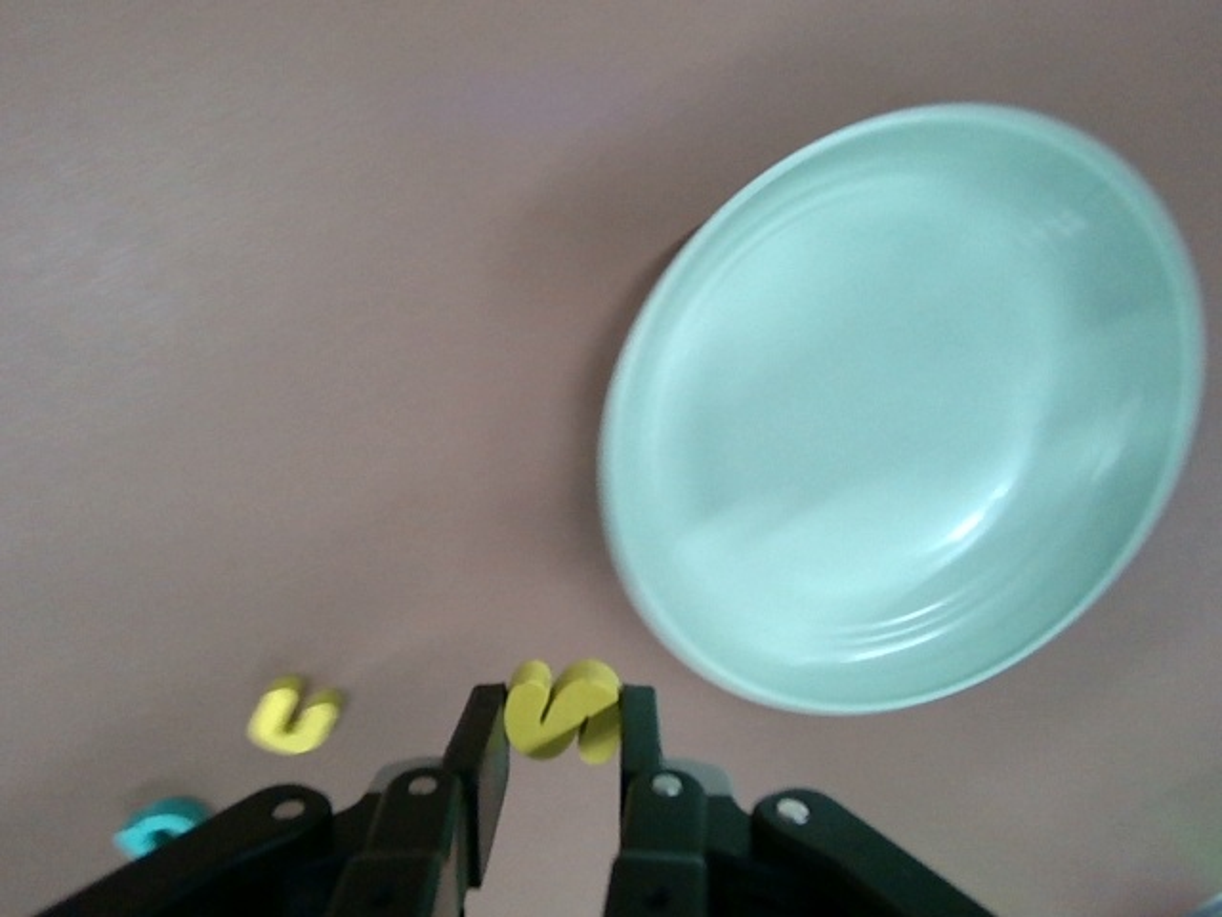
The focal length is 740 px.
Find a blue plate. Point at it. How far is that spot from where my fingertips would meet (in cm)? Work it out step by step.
Where the fingertips would meet: at (566, 730), depth ≈ 16.4 cm
Blue plate: at (905, 396), depth ≈ 24.9 cm
Forward = object depth - fingertip depth = 24.9 - 16.4 = 8.5 cm
Right of the fingertips ≈ 10.9 cm
Down from the fingertips ≈ -8.2 cm
Straight-line distance = √(forward² + right² + down²) = √(8.5² + 10.9² + (-8.2)²) = 16.1 cm
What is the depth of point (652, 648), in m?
0.27
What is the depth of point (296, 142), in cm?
20.1
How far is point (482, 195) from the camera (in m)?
0.21
